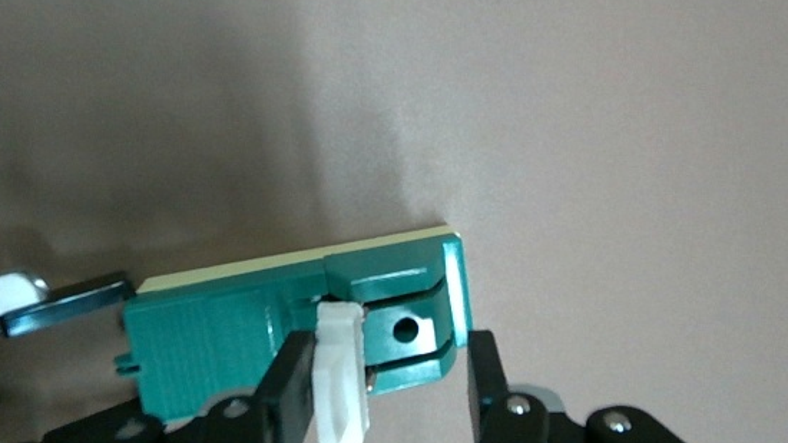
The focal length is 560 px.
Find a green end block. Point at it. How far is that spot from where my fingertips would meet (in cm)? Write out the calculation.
Where the fingertips would meet: at (389, 368), depth ≈ 16.4 cm
Green end block: at (208, 329), depth ≈ 18.6 cm
Ahead = object depth - fingertip depth = 18.6 - 16.4 = 2.2 cm
Right of the fingertips ≈ -6.3 cm
Down from the fingertips ≈ -0.5 cm
Distance = √(ahead² + right² + down²) = √(2.2² + (-6.3)² + (-0.5)²) = 6.7 cm
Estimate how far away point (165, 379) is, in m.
0.184
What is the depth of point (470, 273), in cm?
23.6
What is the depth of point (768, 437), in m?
0.276
